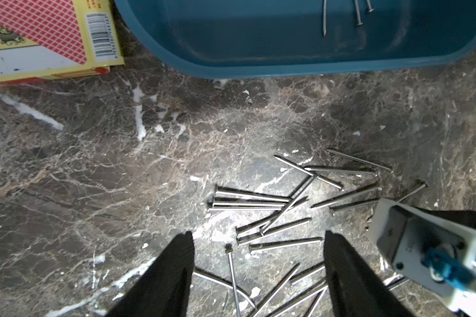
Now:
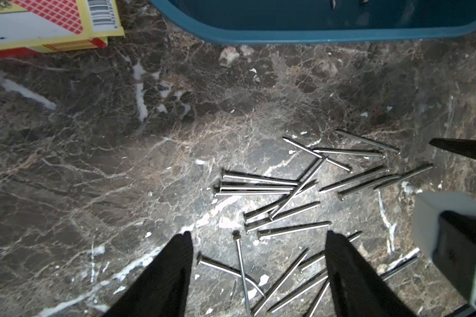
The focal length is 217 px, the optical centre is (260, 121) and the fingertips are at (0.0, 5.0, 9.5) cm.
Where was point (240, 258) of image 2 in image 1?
[232, 270]
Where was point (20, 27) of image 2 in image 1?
[31, 59]
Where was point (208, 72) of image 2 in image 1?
[202, 94]
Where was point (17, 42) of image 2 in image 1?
[29, 73]
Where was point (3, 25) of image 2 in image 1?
[17, 58]
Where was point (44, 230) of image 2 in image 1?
[51, 239]
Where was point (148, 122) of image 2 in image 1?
[146, 141]
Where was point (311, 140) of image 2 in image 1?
[302, 158]
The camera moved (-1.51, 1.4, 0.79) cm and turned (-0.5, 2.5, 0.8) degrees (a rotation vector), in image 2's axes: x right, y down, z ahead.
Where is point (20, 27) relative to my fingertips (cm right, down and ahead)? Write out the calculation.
Same point in image 1: (31, 59)
Lens distortion: small
Corrected for the turn = (31, 59) rotated by (0.5, -2.5, -0.8) degrees = (8, 57)
Parallax in y = 57 - 27 = 30 px
Pixels from centre = 57 - 121 = -64 px
Depth = (focal length * move down - pixels from centre * move ahead) / parallax = (217 * 1.4 - (-64) * 0.79) / 30 = (303.8 - (-50.56)) / 30 = 354.36 / 30 = 11.8 cm
Right of the camera: about -13.1 cm
Down from the camera: about -4.8 cm
Offset = (right, down, depth) - fingertips = (-13.1, -4.8, 11.8) - (0.0, 5.0, 9.5) = (-13.1, -9.8, 2.3) cm
Would closing now pinch that exact spot? no
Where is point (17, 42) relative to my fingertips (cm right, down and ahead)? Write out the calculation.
Same point in image 1: (29, 73)
Lens distortion: small
Corrected for the turn = (29, 73) rotated by (0.5, -2.5, -0.8) degrees = (7, 72)
Parallax in y = 72 - 42 = 30 px
Pixels from centre = 72 - 121 = -49 px
Depth = (focal length * move down - pixels from centre * move ahead) / parallax = (217 * 1.4 - (-49) * 0.79) / 30 = (303.8 - (-38.71)) / 30 = 342.51 / 30 = 11.4 cm
Right of the camera: about -12.8 cm
Down from the camera: about -3.9 cm
Offset = (right, down, depth) - fingertips = (-12.8, -3.9, 11.4) - (0.0, 5.0, 9.5) = (-12.8, -8.9, 1.9) cm
Would closing now pinch that exact spot? no
